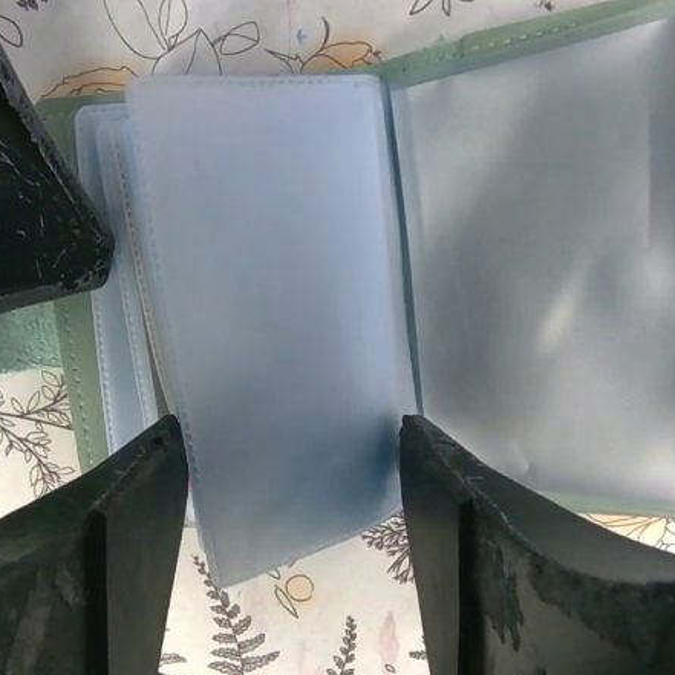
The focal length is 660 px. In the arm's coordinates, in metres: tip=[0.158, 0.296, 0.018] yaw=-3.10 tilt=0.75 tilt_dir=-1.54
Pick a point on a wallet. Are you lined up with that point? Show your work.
Wallet: pixel (473, 234)
Going straight down, the gripper lands at: (293, 431)
Offset right in the image ≈ 0.039 m
Offset up in the image ≈ 0.043 m
Image right, in the arm's axes = (cos(yaw), sin(yaw)) = (cos(-3.10), sin(-3.10)) = (-0.999, -0.042)
Image up, in the arm's axes = (-sin(yaw), cos(yaw)) = (0.042, -0.999)
Move = offset right · image right + offset up · image up = 0.039 · (-0.999, -0.042) + 0.043 · (0.042, -0.999) = (-0.037, -0.045) m
New position = tip + move = (0.158, 0.296) + (-0.037, -0.045) = (0.121, 0.251) m
Length of the move = √((-0.037)² + (-0.045)²) = 0.058 m
Lined up (within 0.02 m)? 0.058 ≥ 0.02, so no
